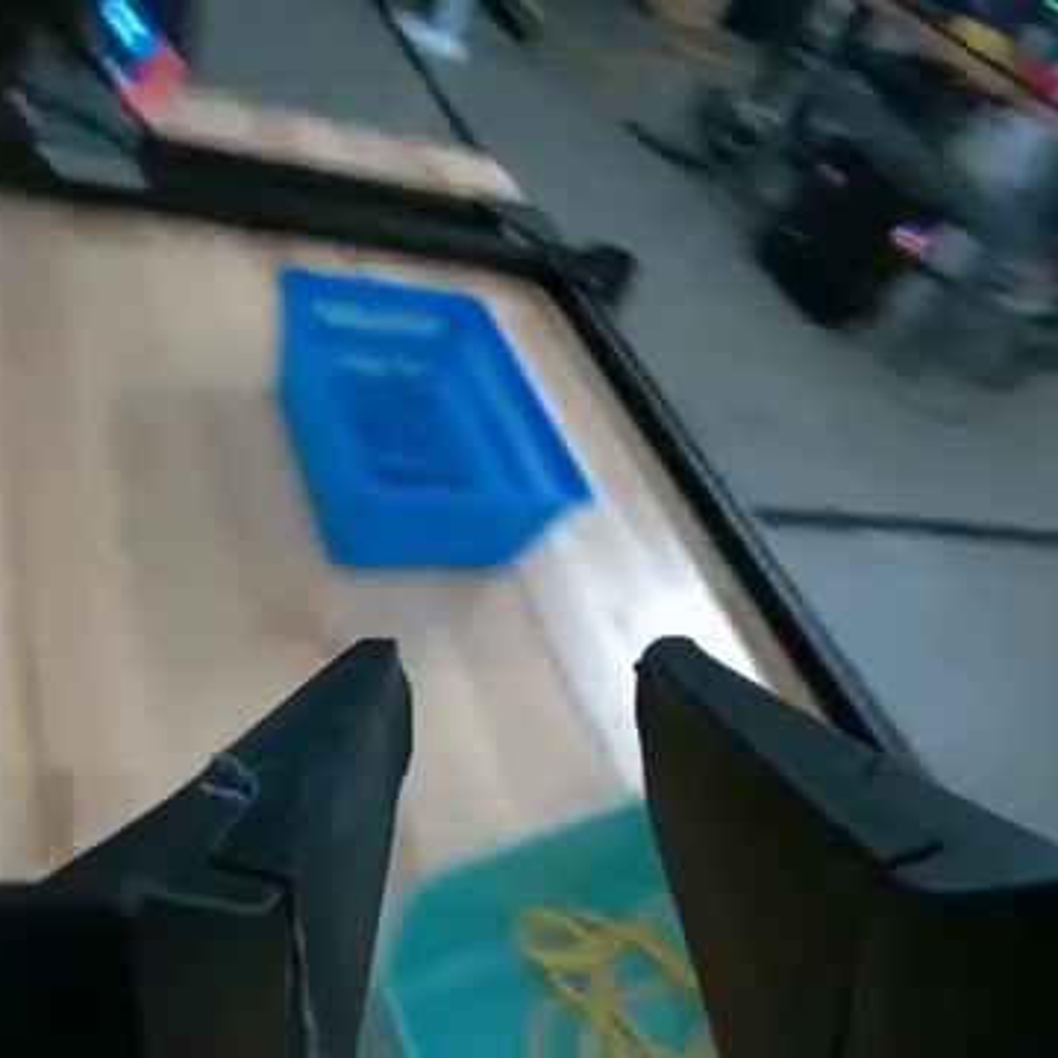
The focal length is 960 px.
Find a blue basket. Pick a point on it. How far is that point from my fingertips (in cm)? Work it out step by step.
Where the fingertips would meet: at (537, 686), depth: about 10.9 cm
Blue basket: at (465, 512), depth: about 38.8 cm
Ahead = object depth - fingertip depth = 38.8 - 10.9 = 27.9 cm
Right of the fingertips: about -0.2 cm
Down from the fingertips: about -2.3 cm
Total distance = sqrt(ahead^2 + right^2 + down^2) = sqrt(27.9^2 + (-0.2)^2 + (-2.3)^2) = 28.0 cm
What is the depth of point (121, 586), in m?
0.36
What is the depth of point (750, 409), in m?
2.56
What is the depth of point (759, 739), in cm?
7.9
